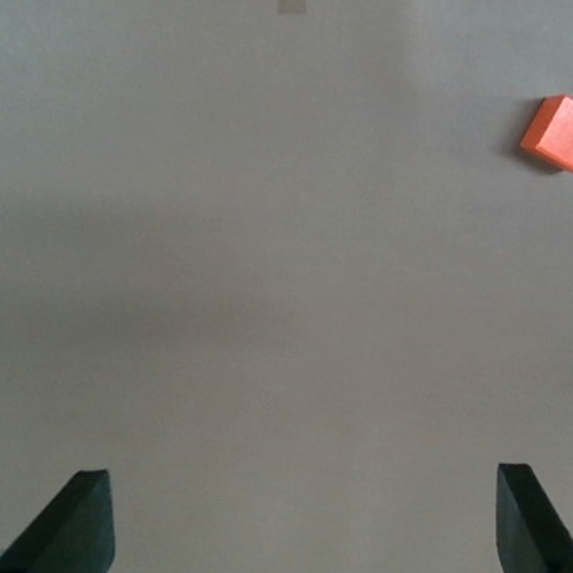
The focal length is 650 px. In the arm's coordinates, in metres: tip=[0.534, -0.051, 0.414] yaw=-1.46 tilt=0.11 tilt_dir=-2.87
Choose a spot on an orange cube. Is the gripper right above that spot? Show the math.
Orange cube: pixel (567, 133)
Spot straight below the gripper: (329, 211)
Gap right in the picture: about 0.193 m
Gap up in the picture: about 0.066 m
Picture right, in the arm's axes = (cos(yaw), sin(yaw)) = (cos(-1.46), sin(-1.46)) = (0.111, -0.994)
Picture up, in the arm's axes = (-sin(yaw), cos(yaw)) = (0.994, 0.111)
Move = gap right * picture right + gap up * picture up = 0.193 * (0.111, -0.994) + 0.066 * (0.994, 0.111) = (0.087, -0.185) m
New position = tip + move = (0.534, -0.051) + (0.087, -0.185) = (0.621, -0.236) m
Distance to move = sqrt(0.087^2 + (-0.185)^2) = 0.204 m
Lined up (within 0.02 m)? 0.204 >= 0.02, so no
